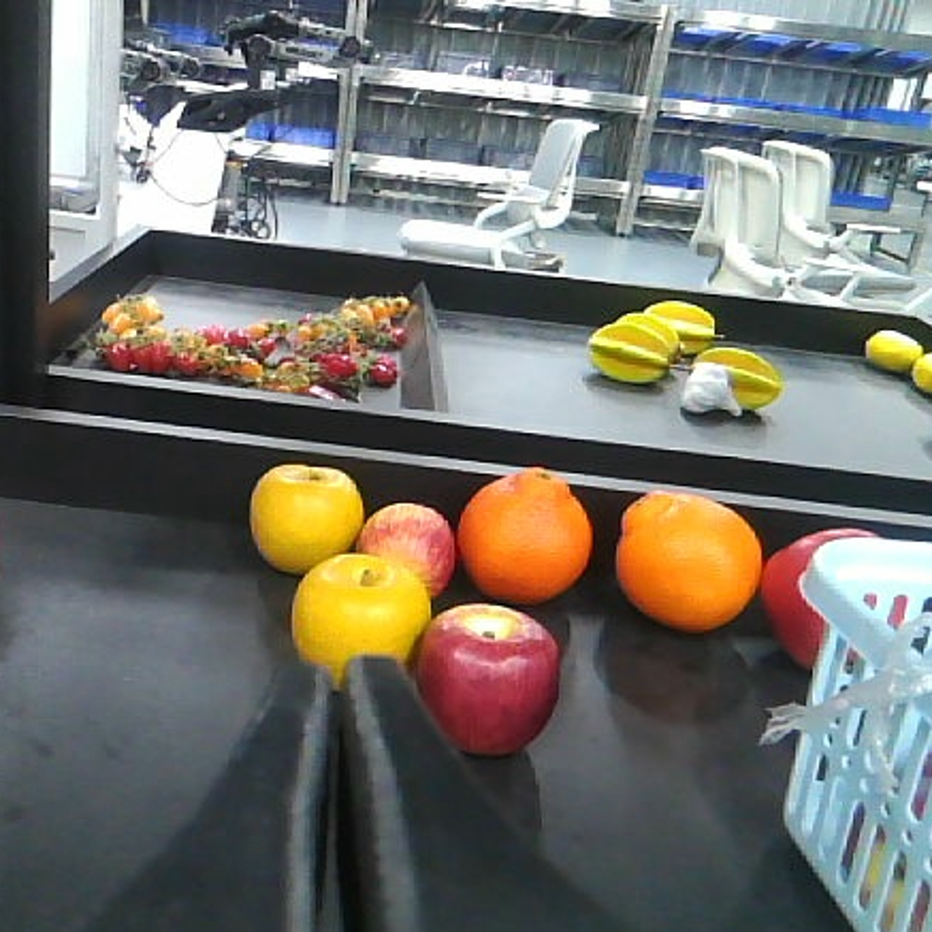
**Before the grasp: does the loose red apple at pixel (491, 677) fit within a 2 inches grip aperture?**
no

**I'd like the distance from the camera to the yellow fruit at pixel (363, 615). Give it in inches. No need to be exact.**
24 inches

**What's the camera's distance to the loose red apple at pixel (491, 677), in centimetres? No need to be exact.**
56 centimetres

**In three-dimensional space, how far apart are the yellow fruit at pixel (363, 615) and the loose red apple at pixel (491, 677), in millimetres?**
83 millimetres

